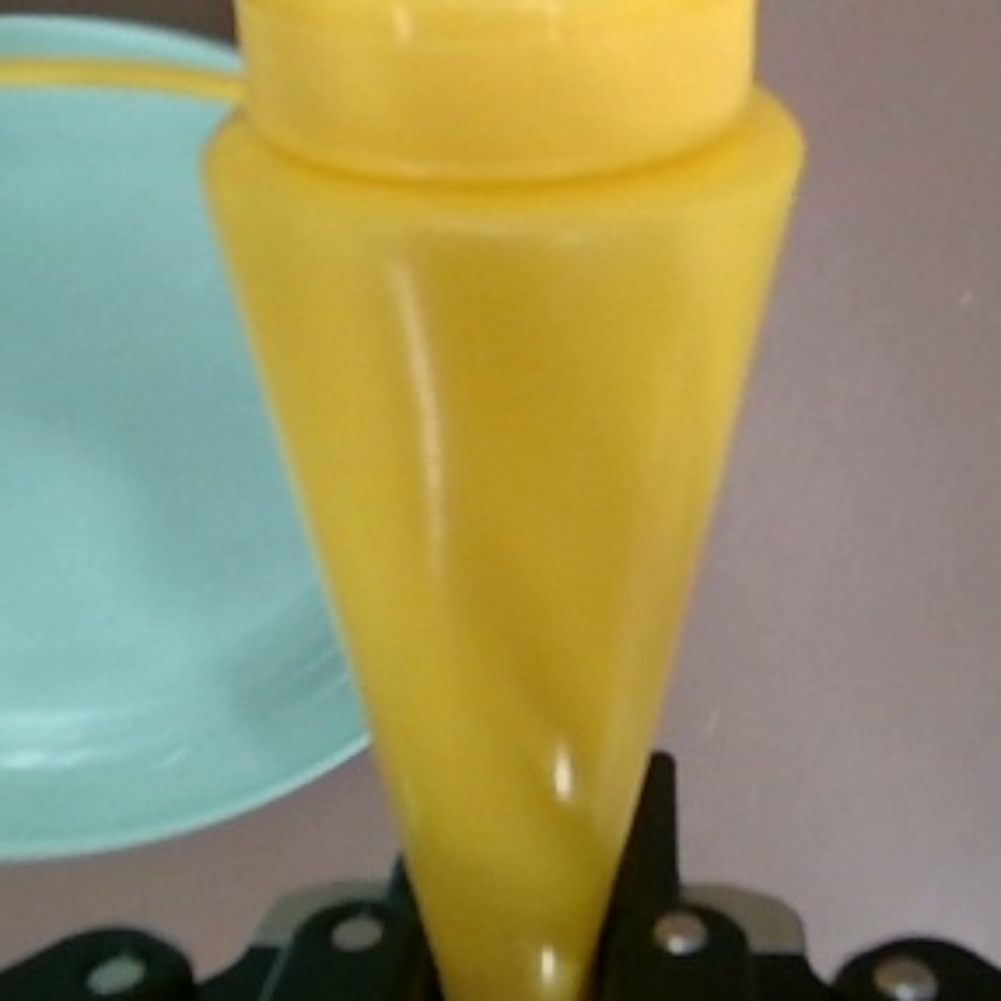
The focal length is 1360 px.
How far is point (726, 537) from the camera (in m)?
0.378
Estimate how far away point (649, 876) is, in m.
0.129
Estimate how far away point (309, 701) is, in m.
0.334
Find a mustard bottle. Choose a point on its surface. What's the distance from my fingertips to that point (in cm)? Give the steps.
Where the fingertips would meet: at (559, 835), depth ≈ 16.4 cm
Mustard bottle: at (505, 162), depth ≈ 10.8 cm
Ahead = object depth - fingertip depth = 10.8 - 16.4 = -5.6 cm
Right of the fingertips ≈ -0.1 cm
Down from the fingertips ≈ -7.4 cm
Total distance = √(ahead² + right² + down²) = √((-5.6)² + (-0.1)² + (-7.4)²) = 9.3 cm
